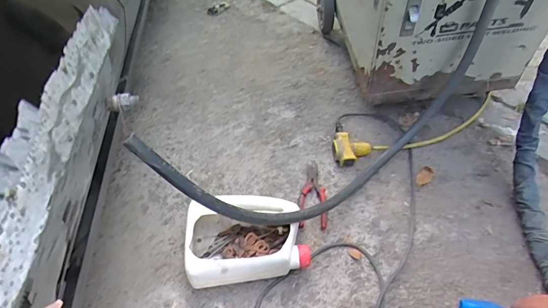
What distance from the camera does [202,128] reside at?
0.988 metres

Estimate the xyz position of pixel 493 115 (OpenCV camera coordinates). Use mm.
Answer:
(581, -101, 970)

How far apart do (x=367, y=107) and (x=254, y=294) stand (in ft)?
1.870

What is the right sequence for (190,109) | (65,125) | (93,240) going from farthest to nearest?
(190,109), (93,240), (65,125)

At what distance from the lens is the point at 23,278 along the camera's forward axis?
0.947 feet

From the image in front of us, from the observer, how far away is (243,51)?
1.216 meters

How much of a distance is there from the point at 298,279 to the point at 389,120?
493mm

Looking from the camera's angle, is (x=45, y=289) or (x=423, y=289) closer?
(x=45, y=289)

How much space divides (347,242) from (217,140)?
420mm

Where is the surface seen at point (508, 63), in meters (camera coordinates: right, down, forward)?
(0.541, -0.208, 0.843)

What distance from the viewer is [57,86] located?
38.1 cm

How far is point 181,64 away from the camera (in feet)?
3.835

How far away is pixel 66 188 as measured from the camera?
369 mm

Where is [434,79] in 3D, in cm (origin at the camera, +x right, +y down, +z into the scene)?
(38.3, -17.7, 87.3)

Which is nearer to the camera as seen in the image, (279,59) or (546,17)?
(546,17)

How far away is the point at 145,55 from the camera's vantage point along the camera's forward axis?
4.050ft

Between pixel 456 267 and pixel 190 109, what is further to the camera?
pixel 190 109

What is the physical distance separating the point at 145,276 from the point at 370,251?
17.99 inches

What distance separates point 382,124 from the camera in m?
0.959

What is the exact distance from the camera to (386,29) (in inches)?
29.00

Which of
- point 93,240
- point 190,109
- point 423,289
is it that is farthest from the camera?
point 190,109

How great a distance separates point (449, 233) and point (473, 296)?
127 millimetres

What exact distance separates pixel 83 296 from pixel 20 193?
18.20 inches
